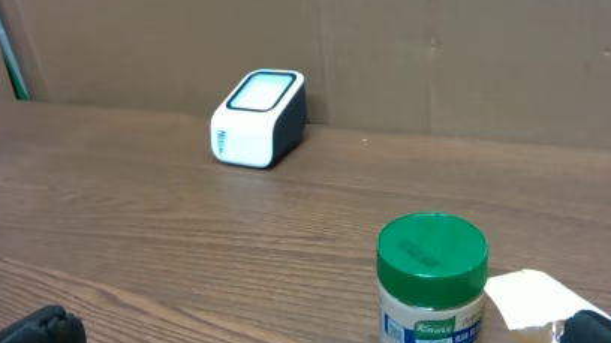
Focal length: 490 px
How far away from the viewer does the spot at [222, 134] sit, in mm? 593 millimeters
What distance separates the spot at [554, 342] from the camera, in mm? 236 millimeters
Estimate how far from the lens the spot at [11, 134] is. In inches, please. 31.6 inches
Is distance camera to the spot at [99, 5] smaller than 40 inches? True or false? true
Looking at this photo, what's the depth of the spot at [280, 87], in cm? 60.6 centimeters
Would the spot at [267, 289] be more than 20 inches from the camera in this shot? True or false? false
